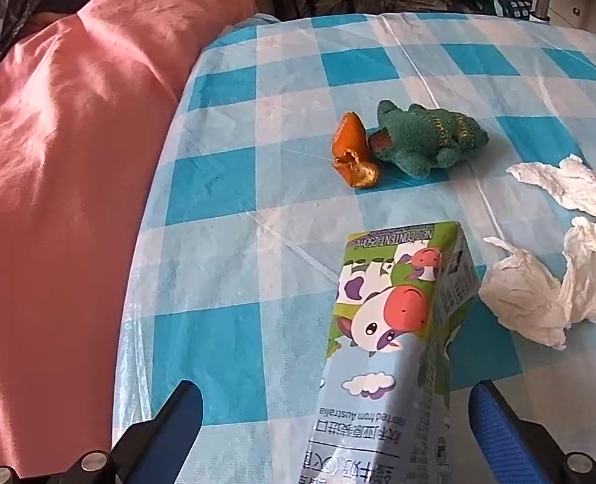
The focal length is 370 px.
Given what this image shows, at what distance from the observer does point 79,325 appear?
175 mm

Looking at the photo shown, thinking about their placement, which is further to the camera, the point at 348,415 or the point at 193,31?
the point at 193,31

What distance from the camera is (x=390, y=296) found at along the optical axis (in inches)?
4.12

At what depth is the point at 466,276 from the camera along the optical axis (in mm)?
119

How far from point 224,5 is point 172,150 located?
29.2cm

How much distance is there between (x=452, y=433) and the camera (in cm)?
12.3

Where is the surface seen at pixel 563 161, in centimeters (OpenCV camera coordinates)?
(15.8, -5.4, 18.1)

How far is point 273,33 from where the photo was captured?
1.081 feet

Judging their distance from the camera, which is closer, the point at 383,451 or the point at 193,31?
the point at 383,451

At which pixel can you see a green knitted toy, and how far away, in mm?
(426, 140), 184 mm

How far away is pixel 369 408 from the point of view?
0.088 m

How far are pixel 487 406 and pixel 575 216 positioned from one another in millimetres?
142

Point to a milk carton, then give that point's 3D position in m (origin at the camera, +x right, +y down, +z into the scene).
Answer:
[383, 394], at (0.022, 0.039, 0.088)

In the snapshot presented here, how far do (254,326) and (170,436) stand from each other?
0.268 feet

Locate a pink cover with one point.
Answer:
(2, 255)

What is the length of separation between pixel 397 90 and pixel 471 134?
0.084m

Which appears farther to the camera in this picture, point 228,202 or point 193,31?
point 193,31

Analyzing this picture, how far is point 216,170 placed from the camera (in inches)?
8.98

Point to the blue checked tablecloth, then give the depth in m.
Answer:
(287,92), 0.266 m

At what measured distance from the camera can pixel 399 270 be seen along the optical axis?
10.9 cm

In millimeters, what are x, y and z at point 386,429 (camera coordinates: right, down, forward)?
(22, 46, 82)
